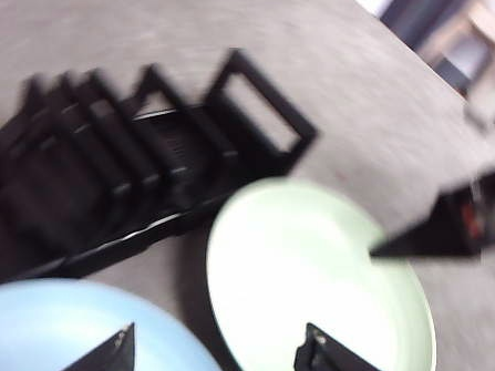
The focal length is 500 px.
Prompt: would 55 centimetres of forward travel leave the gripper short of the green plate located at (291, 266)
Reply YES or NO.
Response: NO

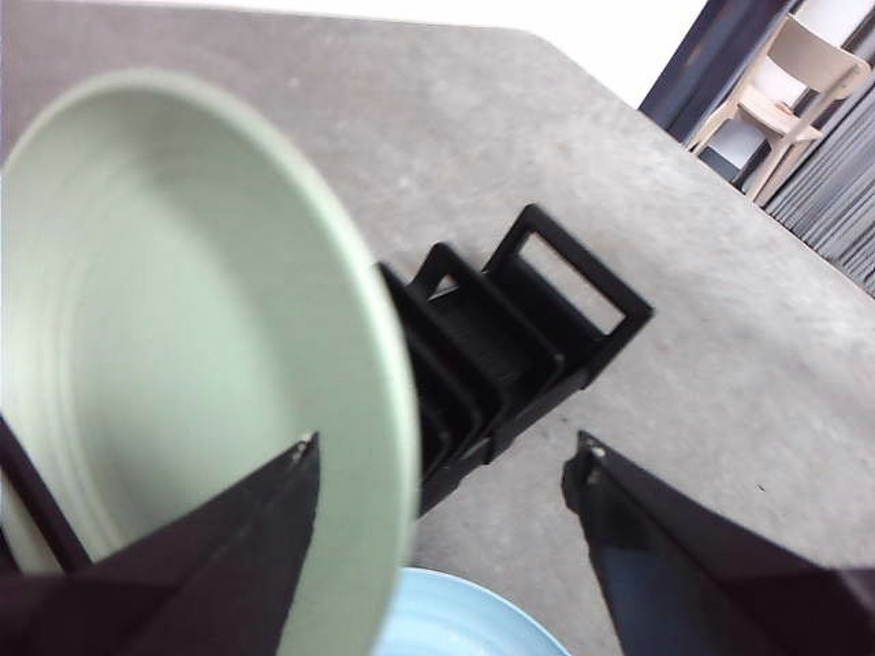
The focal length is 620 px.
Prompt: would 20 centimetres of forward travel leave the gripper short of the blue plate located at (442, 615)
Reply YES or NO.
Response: NO

